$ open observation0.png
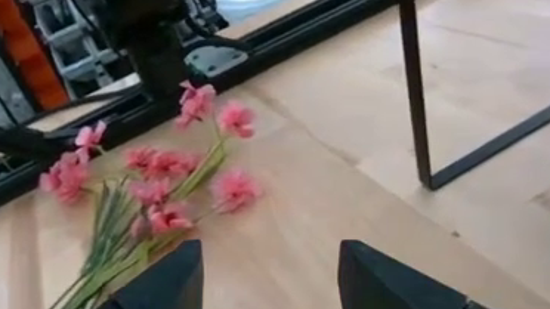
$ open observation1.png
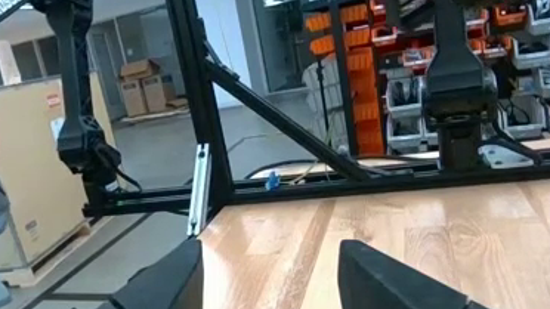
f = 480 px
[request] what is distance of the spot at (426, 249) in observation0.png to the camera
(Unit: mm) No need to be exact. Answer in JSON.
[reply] {"answer_mm": 266}
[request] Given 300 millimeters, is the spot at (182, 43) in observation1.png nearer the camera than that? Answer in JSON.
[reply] {"answer": false}
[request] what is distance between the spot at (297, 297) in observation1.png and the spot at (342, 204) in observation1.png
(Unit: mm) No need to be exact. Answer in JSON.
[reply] {"answer_mm": 241}
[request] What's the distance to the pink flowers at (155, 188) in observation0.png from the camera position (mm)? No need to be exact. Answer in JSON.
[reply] {"answer_mm": 336}
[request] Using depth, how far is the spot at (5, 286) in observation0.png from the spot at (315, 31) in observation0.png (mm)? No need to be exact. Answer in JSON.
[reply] {"answer_mm": 390}
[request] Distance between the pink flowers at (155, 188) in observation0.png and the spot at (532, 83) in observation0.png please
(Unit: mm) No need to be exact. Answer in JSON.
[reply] {"answer_mm": 284}
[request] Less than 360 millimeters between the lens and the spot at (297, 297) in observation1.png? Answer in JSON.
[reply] {"answer": false}
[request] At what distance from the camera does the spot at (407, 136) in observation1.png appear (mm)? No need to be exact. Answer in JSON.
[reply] {"answer_mm": 2412}
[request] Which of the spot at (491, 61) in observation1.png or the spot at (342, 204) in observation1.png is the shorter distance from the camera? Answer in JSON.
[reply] {"answer": "spot at (342, 204) in observation1.png"}
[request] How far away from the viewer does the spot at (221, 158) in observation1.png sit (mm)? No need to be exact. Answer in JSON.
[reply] {"answer_mm": 757}
